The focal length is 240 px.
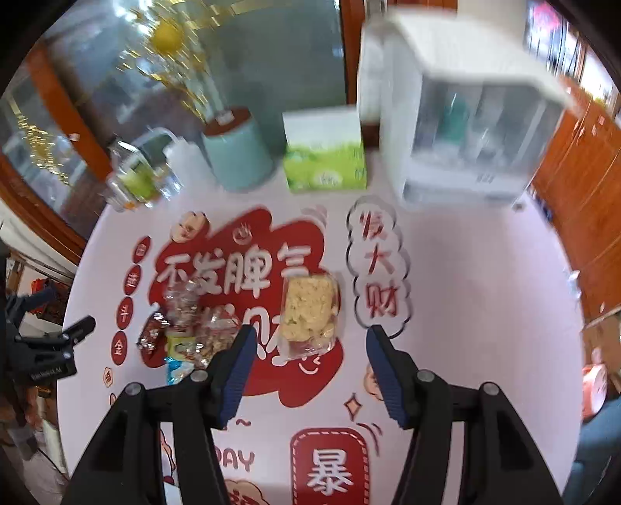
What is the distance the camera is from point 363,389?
0.805 feet

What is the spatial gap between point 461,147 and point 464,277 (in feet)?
0.591

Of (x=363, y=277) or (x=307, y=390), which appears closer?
(x=307, y=390)

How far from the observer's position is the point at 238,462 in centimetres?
21.4

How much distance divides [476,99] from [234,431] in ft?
1.645

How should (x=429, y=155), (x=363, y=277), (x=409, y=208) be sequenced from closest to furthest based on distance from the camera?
(x=429, y=155), (x=363, y=277), (x=409, y=208)

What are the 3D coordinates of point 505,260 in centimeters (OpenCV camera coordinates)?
(31.0, -1.1, 28.7)

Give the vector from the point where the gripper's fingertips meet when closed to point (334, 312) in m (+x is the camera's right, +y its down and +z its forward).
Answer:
(0.025, 0.017, 0.143)

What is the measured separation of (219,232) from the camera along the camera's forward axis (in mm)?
375

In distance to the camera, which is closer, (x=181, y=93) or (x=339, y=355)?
(x=339, y=355)

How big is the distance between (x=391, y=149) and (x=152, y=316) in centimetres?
44.0

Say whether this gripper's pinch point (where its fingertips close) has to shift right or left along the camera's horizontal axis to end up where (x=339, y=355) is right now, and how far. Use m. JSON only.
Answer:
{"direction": "right", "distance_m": 0.032}

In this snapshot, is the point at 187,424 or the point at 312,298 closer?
the point at 187,424

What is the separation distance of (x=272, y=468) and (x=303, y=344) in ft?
0.559

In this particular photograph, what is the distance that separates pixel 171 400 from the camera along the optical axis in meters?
0.064

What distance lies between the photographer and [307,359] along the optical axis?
10.63 inches

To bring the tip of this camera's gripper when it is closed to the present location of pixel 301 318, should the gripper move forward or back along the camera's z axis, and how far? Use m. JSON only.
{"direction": "forward", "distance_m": 0.138}

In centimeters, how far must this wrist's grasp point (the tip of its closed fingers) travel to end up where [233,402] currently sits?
6.4

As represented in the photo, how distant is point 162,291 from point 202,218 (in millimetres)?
151

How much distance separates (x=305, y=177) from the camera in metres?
0.355

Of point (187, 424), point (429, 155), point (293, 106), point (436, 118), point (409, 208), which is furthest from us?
point (293, 106)

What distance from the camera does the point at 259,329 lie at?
294 millimetres

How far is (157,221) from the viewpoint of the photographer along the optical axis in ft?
1.372

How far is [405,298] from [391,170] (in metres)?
0.193

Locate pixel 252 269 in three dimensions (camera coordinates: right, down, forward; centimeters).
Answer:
(-8.5, 0.4, 33.6)

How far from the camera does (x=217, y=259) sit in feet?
1.156

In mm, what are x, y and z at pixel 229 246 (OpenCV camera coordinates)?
(-129, -33, 360)
